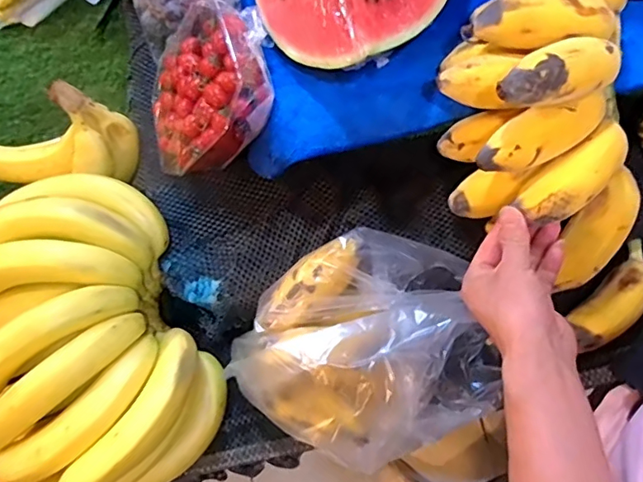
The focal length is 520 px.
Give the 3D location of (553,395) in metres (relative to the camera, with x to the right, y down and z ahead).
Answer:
(0.160, 0.106, 0.351)

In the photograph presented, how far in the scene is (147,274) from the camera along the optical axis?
1.686 feet

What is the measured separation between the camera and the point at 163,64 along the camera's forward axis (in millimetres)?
535

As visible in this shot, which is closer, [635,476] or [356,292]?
[635,476]

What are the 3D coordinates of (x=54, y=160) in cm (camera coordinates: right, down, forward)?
(-29.1, -8.8, 57.3)

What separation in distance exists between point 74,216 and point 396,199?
0.994 ft

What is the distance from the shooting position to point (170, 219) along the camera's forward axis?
1.755 feet

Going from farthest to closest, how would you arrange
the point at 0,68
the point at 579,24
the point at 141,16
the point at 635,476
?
1. the point at 0,68
2. the point at 141,16
3. the point at 579,24
4. the point at 635,476

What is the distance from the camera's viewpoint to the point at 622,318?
1.664 feet

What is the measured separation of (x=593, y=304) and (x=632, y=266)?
0.202 ft

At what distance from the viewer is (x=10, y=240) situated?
0.46 metres

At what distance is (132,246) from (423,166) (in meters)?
0.29

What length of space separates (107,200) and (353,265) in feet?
0.78

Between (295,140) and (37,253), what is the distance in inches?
9.57

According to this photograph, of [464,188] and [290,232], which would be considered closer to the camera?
[464,188]

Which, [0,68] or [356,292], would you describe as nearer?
[356,292]

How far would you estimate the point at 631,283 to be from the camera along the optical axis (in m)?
0.52

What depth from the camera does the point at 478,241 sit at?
50.9cm

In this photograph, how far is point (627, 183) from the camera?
462 mm

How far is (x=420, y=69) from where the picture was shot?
0.49 m

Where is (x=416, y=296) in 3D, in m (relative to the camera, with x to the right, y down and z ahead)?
(0.088, 0.052, 0.477)

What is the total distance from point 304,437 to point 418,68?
35.3 centimetres

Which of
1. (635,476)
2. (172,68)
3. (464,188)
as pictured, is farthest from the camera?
(172,68)
